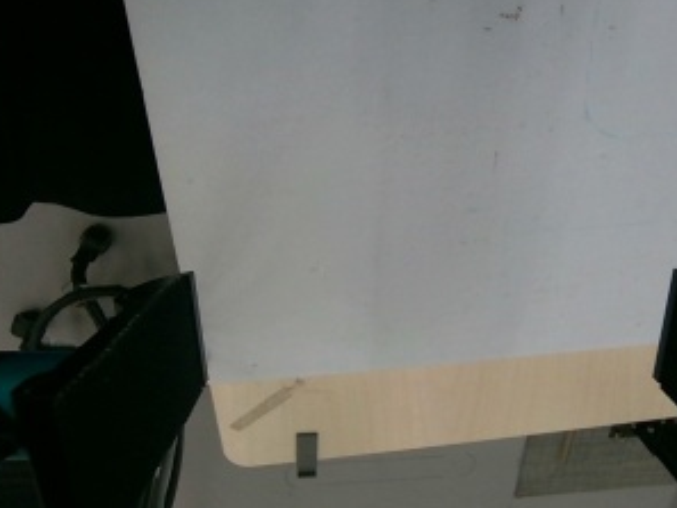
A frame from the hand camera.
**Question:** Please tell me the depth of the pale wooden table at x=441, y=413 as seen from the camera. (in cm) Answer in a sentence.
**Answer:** The range from the camera to the pale wooden table at x=441, y=413 is 47.4 cm.

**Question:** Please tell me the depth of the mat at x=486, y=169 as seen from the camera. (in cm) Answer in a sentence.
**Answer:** The range from the camera to the mat at x=486, y=169 is 35.6 cm.

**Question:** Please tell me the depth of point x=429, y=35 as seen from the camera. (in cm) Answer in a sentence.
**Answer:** The range from the camera to point x=429, y=35 is 31.7 cm.

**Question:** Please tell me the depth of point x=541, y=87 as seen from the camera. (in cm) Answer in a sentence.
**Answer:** The range from the camera to point x=541, y=87 is 33.4 cm.

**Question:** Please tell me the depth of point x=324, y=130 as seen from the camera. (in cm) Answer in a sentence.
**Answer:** The range from the camera to point x=324, y=130 is 33.8 cm.

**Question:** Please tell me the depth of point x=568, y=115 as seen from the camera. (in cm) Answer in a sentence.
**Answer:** The range from the camera to point x=568, y=115 is 34.3 cm.

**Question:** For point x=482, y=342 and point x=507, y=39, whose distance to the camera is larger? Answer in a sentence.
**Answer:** Measured from the camera, the farther of point x=482, y=342 and point x=507, y=39 is point x=482, y=342.

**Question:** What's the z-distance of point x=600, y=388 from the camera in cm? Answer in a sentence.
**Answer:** Along the camera's viewing axis, point x=600, y=388 is 47.4 cm out.

